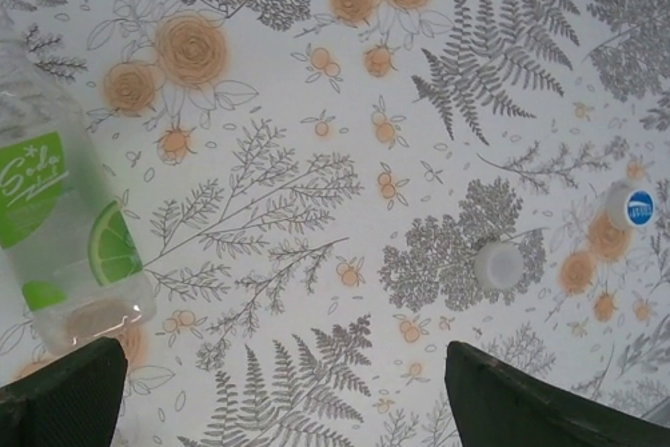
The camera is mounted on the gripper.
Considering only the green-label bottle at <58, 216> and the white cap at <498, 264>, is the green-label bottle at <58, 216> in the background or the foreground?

the foreground

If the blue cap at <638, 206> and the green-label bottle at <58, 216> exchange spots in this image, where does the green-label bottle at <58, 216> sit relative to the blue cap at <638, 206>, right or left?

right

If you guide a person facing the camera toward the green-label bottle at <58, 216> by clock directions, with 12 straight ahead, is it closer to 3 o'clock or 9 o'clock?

3 o'clock

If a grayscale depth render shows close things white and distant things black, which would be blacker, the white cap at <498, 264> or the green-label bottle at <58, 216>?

the white cap

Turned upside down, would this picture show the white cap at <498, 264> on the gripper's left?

yes

